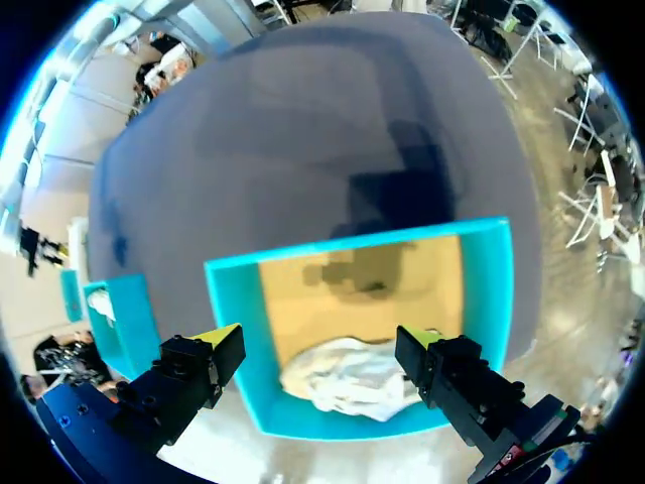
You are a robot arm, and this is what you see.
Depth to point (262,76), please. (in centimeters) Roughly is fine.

37 cm.

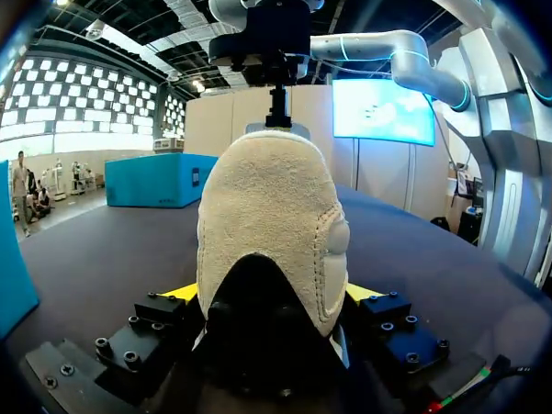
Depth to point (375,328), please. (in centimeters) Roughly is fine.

6 cm.

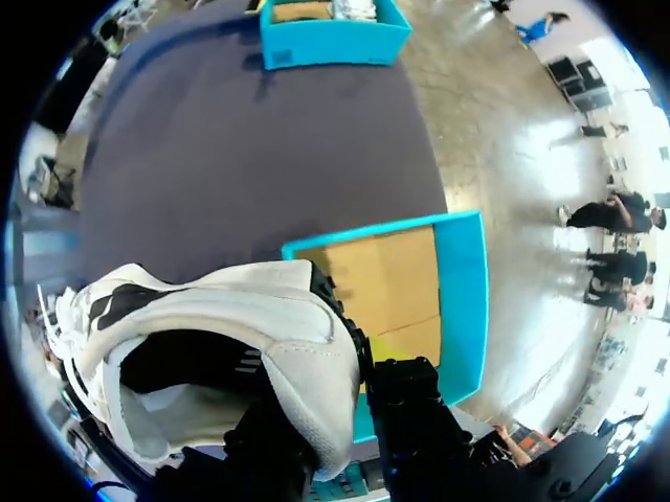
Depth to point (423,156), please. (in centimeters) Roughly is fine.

42 cm.

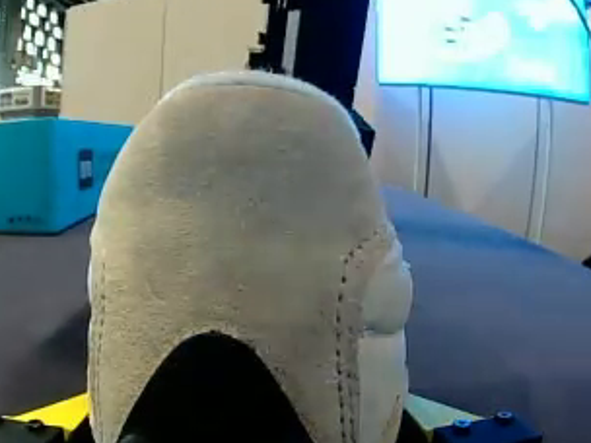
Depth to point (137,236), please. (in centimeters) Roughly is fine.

8 cm.

